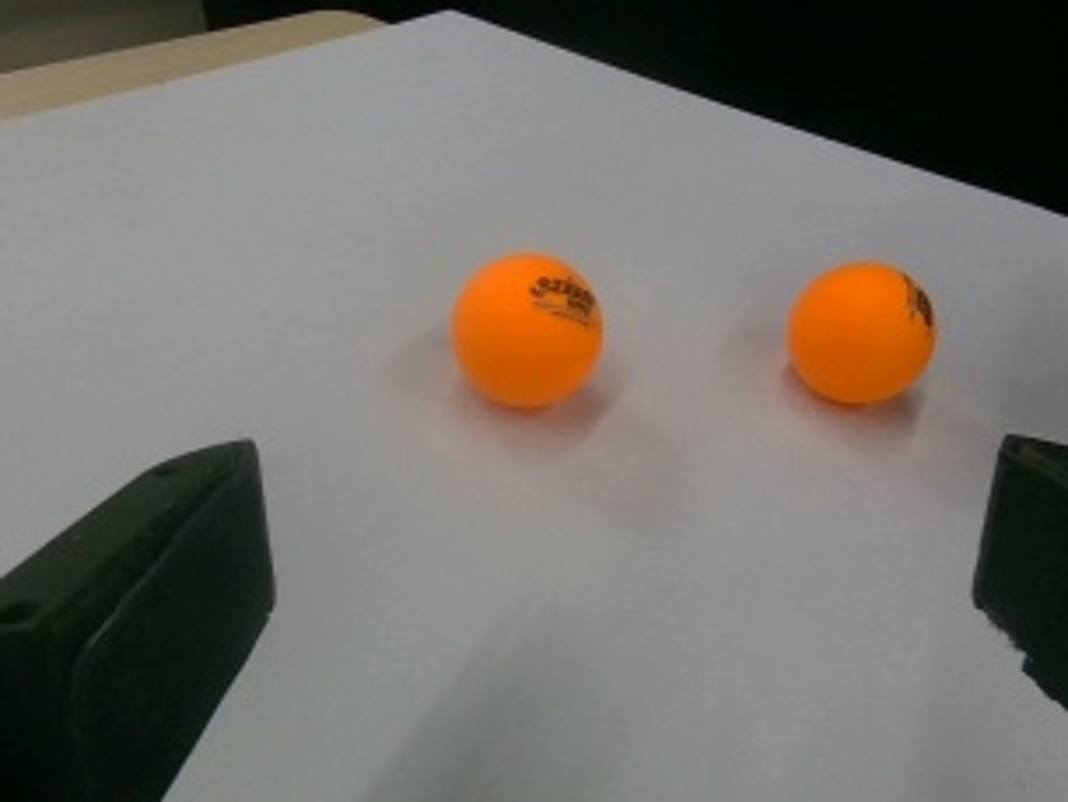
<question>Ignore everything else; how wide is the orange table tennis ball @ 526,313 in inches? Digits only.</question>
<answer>1.4</answer>
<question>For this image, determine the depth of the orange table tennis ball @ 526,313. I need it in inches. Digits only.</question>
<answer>7.2</answer>
